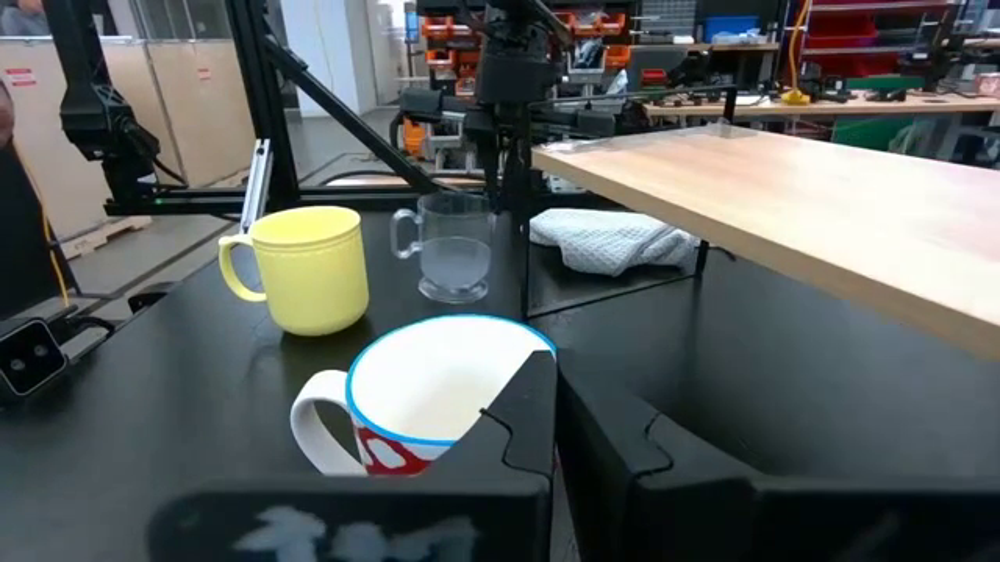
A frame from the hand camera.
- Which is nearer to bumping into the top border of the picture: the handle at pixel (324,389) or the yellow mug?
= the yellow mug
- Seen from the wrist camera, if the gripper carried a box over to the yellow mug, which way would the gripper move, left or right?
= left
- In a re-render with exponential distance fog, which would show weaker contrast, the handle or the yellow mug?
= the yellow mug
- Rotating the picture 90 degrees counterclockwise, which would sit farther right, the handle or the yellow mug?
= the handle
